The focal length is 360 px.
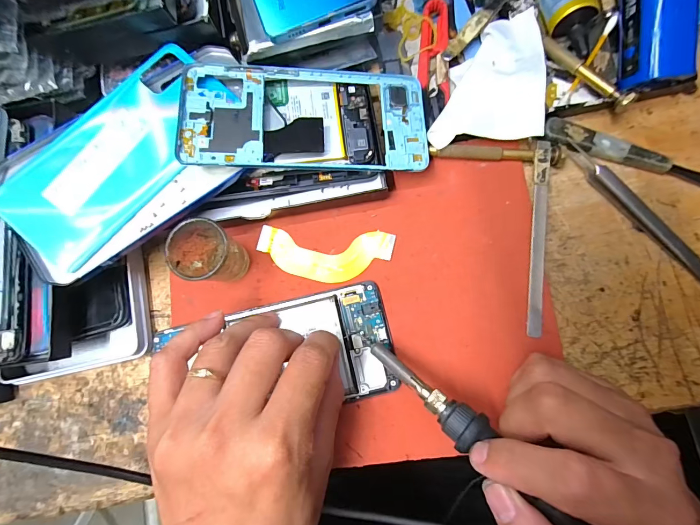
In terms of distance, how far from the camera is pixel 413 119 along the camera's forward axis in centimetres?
24.3

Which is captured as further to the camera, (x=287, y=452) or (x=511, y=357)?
(x=511, y=357)

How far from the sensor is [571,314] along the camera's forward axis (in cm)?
23.4

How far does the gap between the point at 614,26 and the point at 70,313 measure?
40.8 centimetres

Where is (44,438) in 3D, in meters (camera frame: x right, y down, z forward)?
(-0.207, 0.120, 0.241)

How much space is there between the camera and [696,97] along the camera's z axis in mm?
250

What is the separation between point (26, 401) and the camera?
0.810ft

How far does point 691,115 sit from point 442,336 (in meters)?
0.233

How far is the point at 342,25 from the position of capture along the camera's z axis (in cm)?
22.7

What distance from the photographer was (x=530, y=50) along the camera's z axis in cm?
23.6

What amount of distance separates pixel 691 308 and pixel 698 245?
0.042 meters

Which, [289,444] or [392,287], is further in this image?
[392,287]

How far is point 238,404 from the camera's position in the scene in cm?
15.6

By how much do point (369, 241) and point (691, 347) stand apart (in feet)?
0.707

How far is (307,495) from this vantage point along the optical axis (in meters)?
0.160

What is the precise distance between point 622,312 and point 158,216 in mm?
306

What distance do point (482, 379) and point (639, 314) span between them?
0.112 metres

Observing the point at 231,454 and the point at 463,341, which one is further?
the point at 463,341

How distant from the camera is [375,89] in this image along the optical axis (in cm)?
24.8

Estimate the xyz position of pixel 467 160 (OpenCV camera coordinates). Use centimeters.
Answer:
(8.3, -7.2, 25.0)

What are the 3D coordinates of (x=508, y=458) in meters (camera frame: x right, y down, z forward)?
(0.070, 0.086, 0.156)
